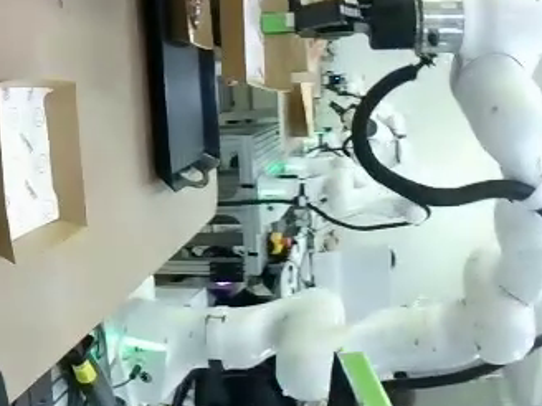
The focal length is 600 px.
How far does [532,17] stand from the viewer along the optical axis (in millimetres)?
588

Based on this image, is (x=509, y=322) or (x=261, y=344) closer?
(x=509, y=322)

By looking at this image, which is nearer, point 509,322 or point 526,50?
point 526,50

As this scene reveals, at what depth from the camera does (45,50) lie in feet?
1.806

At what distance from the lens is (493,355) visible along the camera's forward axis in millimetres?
852

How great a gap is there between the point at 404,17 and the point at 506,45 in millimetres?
118

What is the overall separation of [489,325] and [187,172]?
526 millimetres

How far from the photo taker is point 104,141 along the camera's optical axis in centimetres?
69.1

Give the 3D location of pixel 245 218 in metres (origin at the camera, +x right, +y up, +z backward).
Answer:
(-0.114, -0.072, -2.714)

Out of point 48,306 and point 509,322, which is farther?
point 509,322

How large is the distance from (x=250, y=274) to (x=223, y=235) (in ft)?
0.738

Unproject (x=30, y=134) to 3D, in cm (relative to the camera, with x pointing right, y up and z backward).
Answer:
(-21.8, 6.2, -51.3)

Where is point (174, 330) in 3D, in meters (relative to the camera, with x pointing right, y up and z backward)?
(-0.170, -0.231, -1.051)

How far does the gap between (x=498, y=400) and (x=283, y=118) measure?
3517 millimetres

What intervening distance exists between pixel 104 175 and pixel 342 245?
8.455 feet

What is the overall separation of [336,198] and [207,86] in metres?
1.874

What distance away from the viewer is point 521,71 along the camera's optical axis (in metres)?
0.608

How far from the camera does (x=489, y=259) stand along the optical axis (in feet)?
2.851

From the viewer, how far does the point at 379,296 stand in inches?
111.06

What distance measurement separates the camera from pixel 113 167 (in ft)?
2.339

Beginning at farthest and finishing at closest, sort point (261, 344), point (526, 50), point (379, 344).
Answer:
1. point (261, 344)
2. point (379, 344)
3. point (526, 50)

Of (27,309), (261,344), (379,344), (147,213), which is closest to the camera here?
(27,309)

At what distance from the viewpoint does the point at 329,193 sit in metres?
2.876
